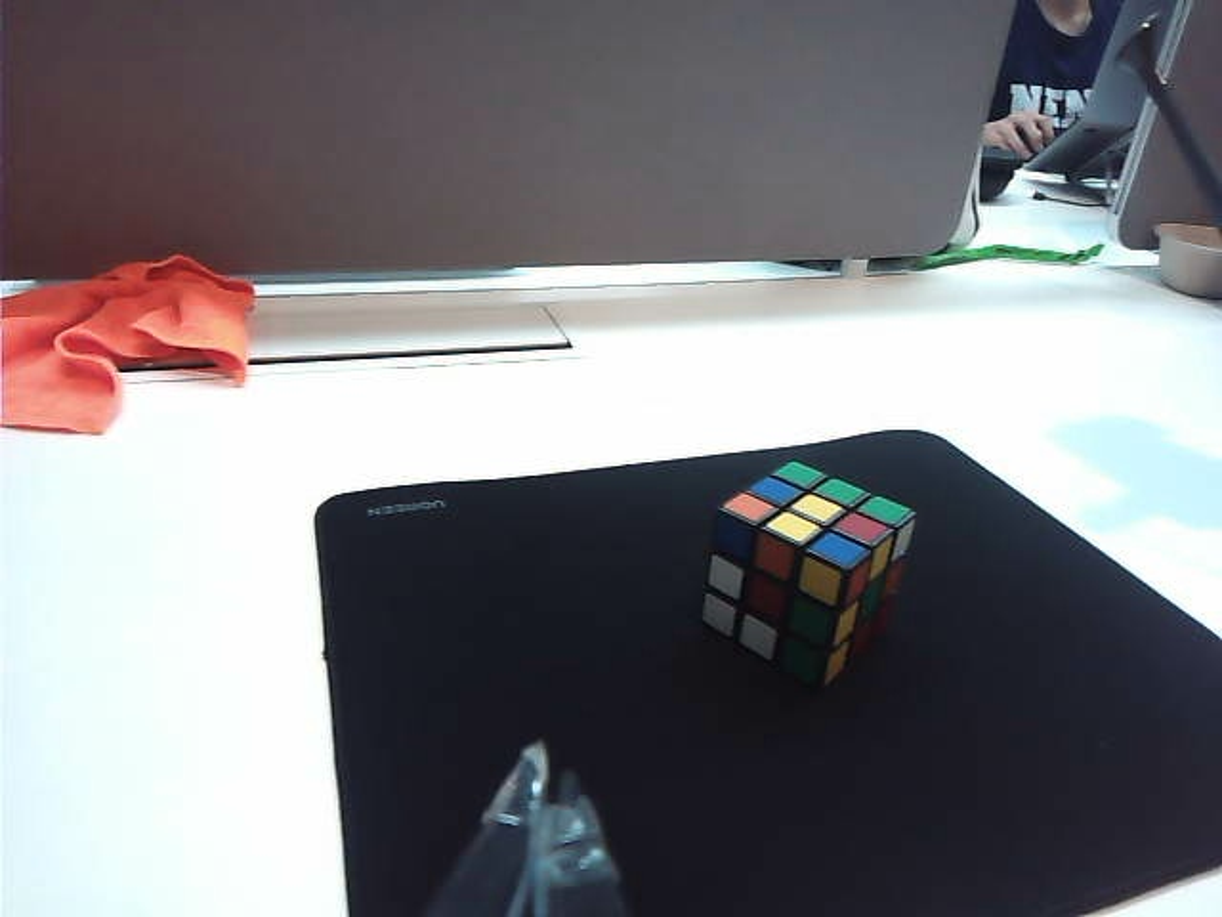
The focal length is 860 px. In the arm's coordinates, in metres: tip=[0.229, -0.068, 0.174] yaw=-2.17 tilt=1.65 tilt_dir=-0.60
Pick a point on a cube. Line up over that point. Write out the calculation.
Cube: at (808, 570)
Going straight down, the gripper lands: below the picture
Gap right in the picture ≈ 0.074 m
Gap up in the picture ≈ 0.197 m
Picture right, in the arm's axes = (cos(yaw), sin(yaw)) = (cos(-2.17), sin(-2.17)) = (-0.564, -0.826)
Picture up, in the arm's axes = (-sin(yaw), cos(yaw)) = (0.826, -0.564)
Move = gap right × picture right + gap up × picture up = 0.074 × (-0.564, -0.826) + 0.197 × (0.826, -0.564) = (0.121, -0.172) m
Goal = tip + move = (0.229, -0.068) + (0.121, -0.172) = (0.350, -0.240) m
Distance to move = √(0.121² + (-0.172)²) = 0.210 m
Lined up already (within 0.02 m)? 0.210 ≥ 0.02, so no
